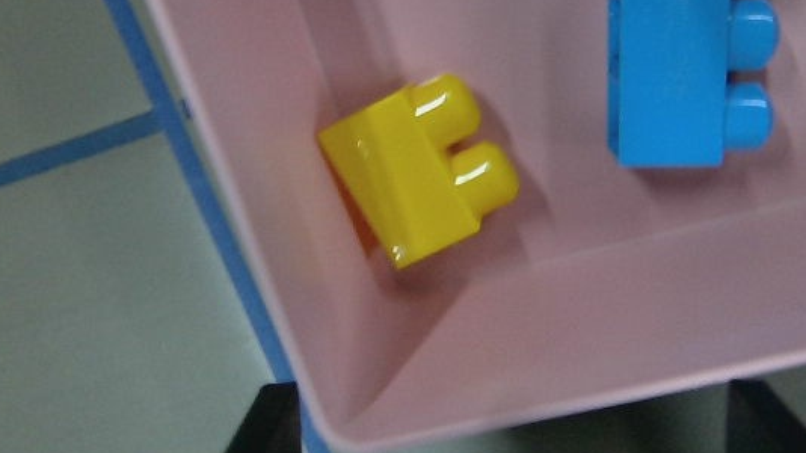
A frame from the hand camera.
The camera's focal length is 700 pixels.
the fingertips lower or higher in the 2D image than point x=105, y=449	higher
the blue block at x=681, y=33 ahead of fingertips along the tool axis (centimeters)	10
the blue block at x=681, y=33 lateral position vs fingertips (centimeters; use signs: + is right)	6
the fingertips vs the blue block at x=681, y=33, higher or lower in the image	lower
